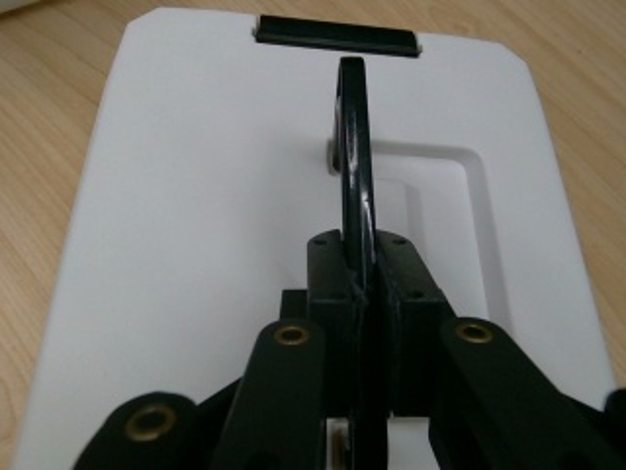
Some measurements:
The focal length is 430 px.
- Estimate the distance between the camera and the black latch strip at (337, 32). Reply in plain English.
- I'd estimate 17.6 centimeters.
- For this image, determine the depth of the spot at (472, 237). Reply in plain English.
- The depth is 16.9 centimeters.
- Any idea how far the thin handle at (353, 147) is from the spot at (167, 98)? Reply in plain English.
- It's about 10.2 centimeters.
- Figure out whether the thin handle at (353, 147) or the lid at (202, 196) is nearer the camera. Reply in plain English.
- The thin handle, it seems.
